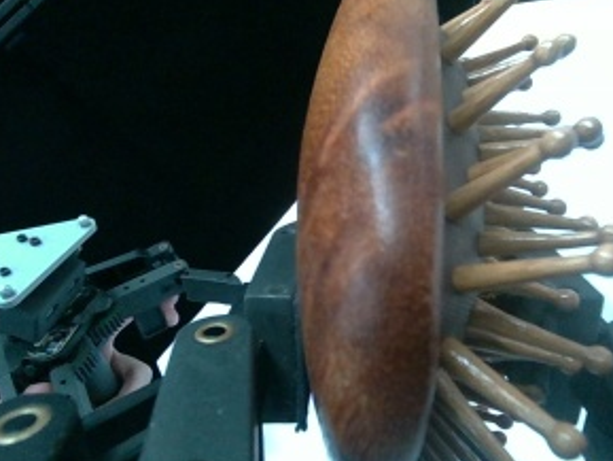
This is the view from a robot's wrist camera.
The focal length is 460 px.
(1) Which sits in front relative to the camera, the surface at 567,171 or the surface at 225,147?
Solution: The surface at 567,171 is in front.
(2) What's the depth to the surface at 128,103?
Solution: It's about 1.098 metres away.
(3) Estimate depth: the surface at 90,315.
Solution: I'd say 0.266 metres.
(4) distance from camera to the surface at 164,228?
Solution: Estimated at 1.234 metres.
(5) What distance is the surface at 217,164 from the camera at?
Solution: It's about 1.226 metres away.
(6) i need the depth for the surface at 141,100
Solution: It's about 1.106 metres away.
